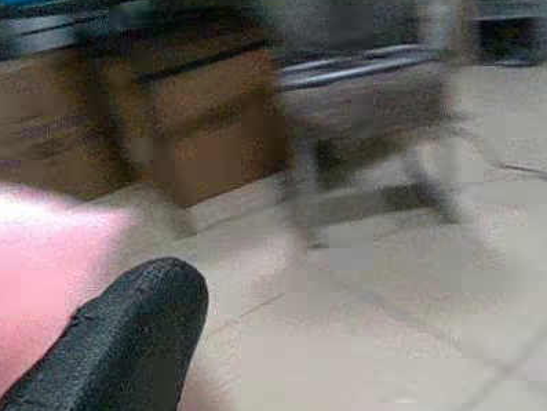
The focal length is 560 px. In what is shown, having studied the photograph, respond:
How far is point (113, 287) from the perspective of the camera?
3.50 inches

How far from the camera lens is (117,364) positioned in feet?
0.229

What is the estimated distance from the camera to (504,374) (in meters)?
0.937

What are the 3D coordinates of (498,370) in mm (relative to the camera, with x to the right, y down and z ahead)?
(398, 292, 949)

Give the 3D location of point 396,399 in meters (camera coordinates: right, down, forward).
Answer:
(0.212, 0.337, 0.945)

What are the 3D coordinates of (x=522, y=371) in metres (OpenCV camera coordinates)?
(0.437, 0.291, 0.935)

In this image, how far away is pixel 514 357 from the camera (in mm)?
962

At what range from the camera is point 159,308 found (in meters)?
0.083

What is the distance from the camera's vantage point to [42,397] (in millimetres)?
64

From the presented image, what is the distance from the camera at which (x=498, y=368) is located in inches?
37.38

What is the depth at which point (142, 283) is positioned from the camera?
0.087 m

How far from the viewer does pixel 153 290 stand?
0.279 feet
